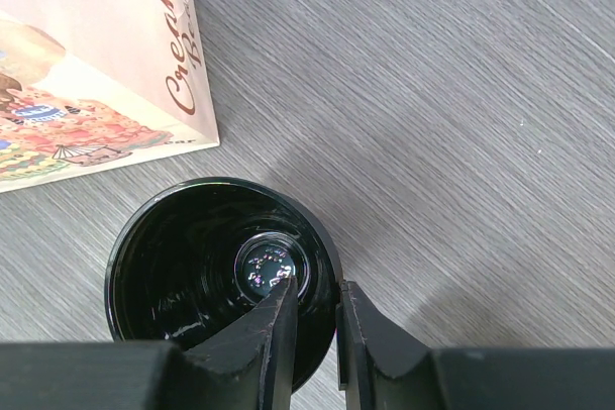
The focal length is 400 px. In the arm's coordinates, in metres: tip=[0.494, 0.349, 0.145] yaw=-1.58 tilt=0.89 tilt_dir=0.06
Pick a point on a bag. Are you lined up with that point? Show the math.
Bag: at (104, 85)
Going straight down, the gripper lands at: (335, 270)
Offset right in the image ≈ -0.090 m
Offset up in the image ≈ 0.082 m
Image right, in the arm's axes = (cos(yaw), sin(yaw)) = (cos(-1.58), sin(-1.58)) = (-0.009, -1.000)
Image up, in the arm's axes = (-sin(yaw), cos(yaw)) = (1.000, -0.009)
Move = offset right × image right + offset up × image up = -0.090 × (-0.009, -1.000) + 0.082 × (1.000, -0.009) = (0.083, 0.089) m
Target = tip + move = (0.494, 0.349) + (0.083, 0.089) = (0.577, 0.438) m
Length of the move = √(0.083² + 0.089²) = 0.122 m
Lined up (within 0.02 m)? 0.122 ≥ 0.02, so no
